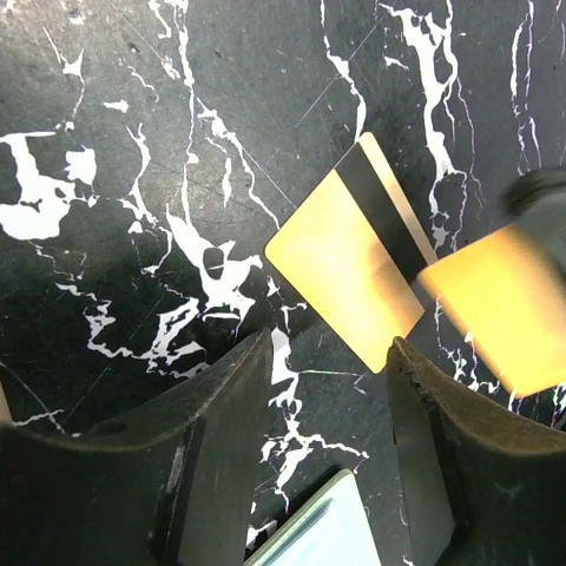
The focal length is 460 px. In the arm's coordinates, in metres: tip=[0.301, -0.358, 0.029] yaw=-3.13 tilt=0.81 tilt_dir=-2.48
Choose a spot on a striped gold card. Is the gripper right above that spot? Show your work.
Striped gold card: pixel (351, 250)
Spot straight below the gripper: (299, 328)
Gap right in the image ~ 0.023 m
Gap up in the image ~ 0.023 m
Image right, in the arm's axes = (cos(yaw), sin(yaw)) = (cos(-3.13), sin(-3.13)) = (-1.000, -0.012)
Image up, in the arm's axes = (-sin(yaw), cos(yaw)) = (0.012, -1.000)
Move = gap right * image right + gap up * image up = 0.023 * (-1.000, -0.012) + 0.023 * (0.012, -1.000) = (-0.023, -0.023) m
Target = tip + move = (0.301, -0.358) + (-0.023, -0.023) = (0.278, -0.381) m
Distance to move = sqrt((-0.023)**2 + (-0.023)**2) = 0.033 m
Lined up (within 0.02 m)? 0.033 >= 0.02, so no
